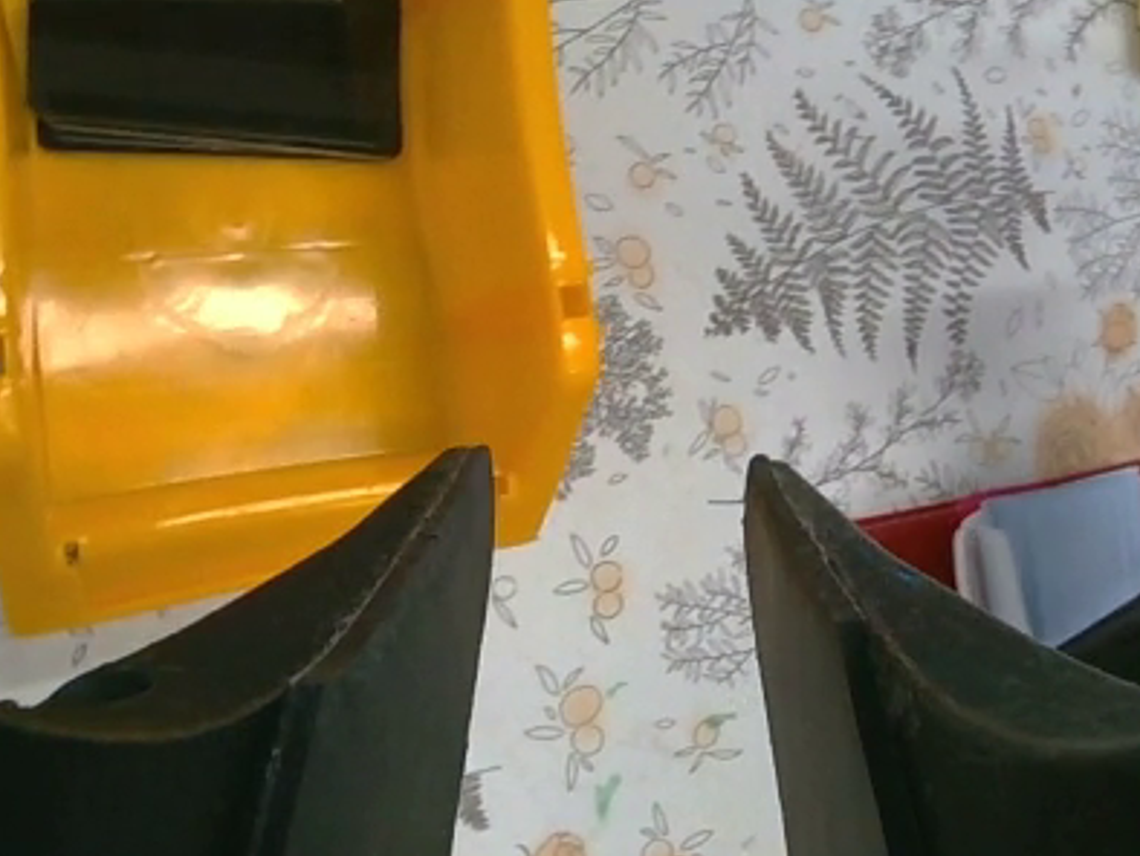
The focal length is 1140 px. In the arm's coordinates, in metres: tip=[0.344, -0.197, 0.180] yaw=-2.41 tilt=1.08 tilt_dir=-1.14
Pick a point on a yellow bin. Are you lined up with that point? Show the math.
Yellow bin: at (218, 354)
Spot straight below the gripper: (352, 482)
Offset right in the image: about -0.027 m
Offset up in the image: about 0.031 m
Image right, in the arm's axes = (cos(yaw), sin(yaw)) = (cos(-2.41), sin(-2.41)) = (-0.744, -0.668)
Image up, in the arm's axes = (-sin(yaw), cos(yaw)) = (0.668, -0.744)
Move = offset right * image right + offset up * image up = -0.027 * (-0.744, -0.668) + 0.031 * (0.668, -0.744) = (0.041, -0.005) m
Target = tip + move = (0.344, -0.197) + (0.041, -0.005) = (0.385, -0.202) m
Length of the move = sqrt(0.041^2 + (-0.005)^2) = 0.041 m
Lined up (within 0.02 m)? 0.041 >= 0.02, so no
